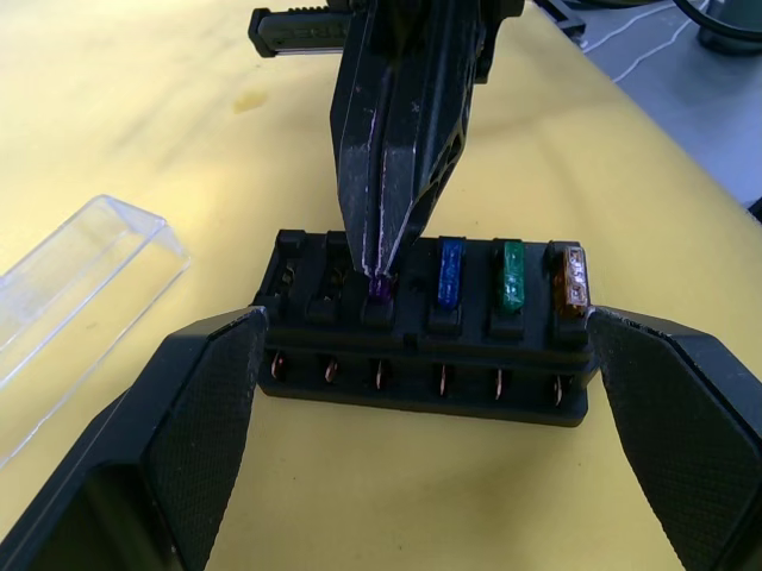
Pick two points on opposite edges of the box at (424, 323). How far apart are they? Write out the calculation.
True size ≈ 5.1 cm
Edges: (421, 411), (428, 238)
Size in the image = √((428 − 421)² + (411 − 238)²) = 173 px
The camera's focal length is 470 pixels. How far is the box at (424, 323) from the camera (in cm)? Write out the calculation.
Distance = focal length × true size / size in the image = 470 × 5.1 / 173 = 13.9 cm
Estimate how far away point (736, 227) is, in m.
0.17
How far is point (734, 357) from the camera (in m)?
0.07
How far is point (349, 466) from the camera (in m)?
0.13
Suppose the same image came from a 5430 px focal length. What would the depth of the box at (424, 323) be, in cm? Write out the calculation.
Distance = focal length × true size / size in the image = 5430 × 5.1 / 173 = 160.1 cm
